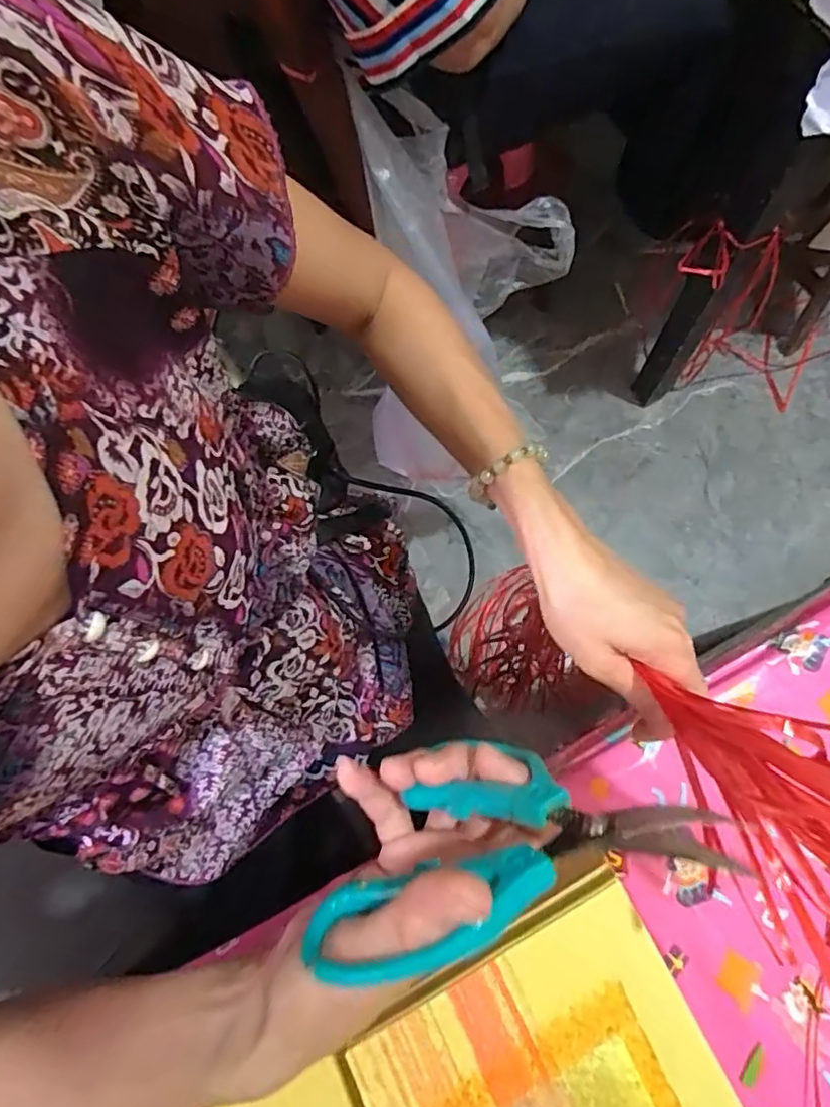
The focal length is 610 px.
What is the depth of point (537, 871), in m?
0.224
